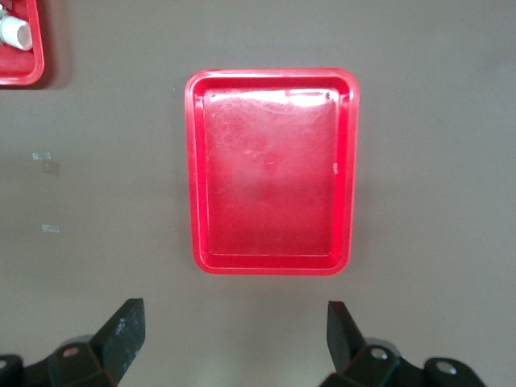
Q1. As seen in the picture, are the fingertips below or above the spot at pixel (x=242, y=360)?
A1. The fingertips appear above the spot at pixel (x=242, y=360) in the picture.

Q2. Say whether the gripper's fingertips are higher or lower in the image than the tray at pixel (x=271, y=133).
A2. In the image, the gripper's fingertips appear lower than the tray at pixel (x=271, y=133).

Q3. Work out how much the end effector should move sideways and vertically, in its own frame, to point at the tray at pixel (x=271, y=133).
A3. The gripper should go 3.3 centimetres to the right and 11.9 centimetres up.

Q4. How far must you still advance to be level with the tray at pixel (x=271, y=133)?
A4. 36.2 centimetres along the approach axis.

